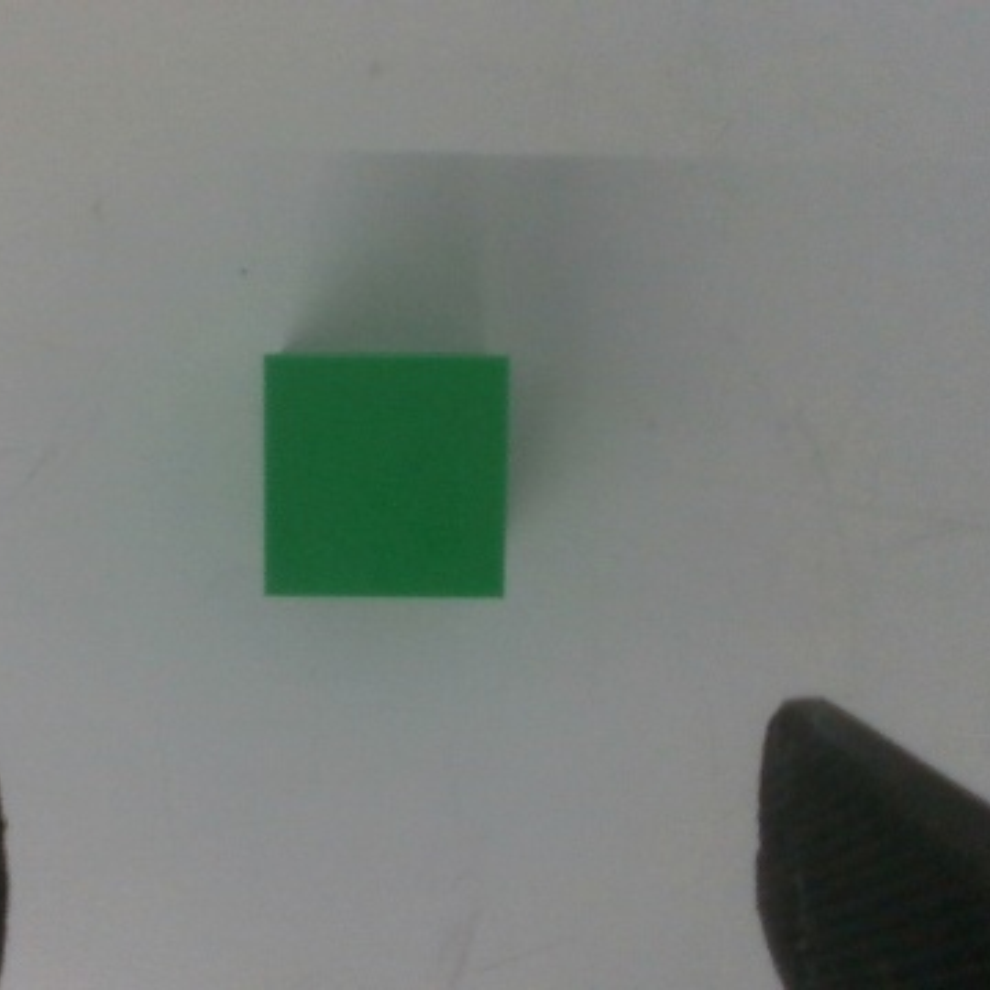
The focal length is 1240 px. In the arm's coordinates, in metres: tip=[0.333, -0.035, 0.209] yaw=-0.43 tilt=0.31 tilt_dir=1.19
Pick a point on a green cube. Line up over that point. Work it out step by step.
Green cube: pixel (389, 474)
Going straight down, the gripper lands at: (392, 595)
Offset right in the picture ~ 0.000 m
Offset up in the picture ~ 0.024 m
Picture right, in the arm's axes = (cos(yaw), sin(yaw)) = (cos(-0.43), sin(-0.43)) = (0.909, -0.417)
Picture up, in the arm's axes = (-sin(yaw), cos(yaw)) = (0.417, 0.909)
Move = offset right * picture right + offset up * picture up = 0.000 * (0.909, -0.417) + 0.024 * (0.417, 0.909) = (0.010, 0.022) m
Target = tip + move = (0.333, -0.035) + (0.010, 0.022) = (0.343, -0.013) m
Distance to move = sqrt(0.010**2 + 0.022**2) = 0.024 m
Lined up before the move (within 0.02 m)? 0.024 >= 0.02, so no
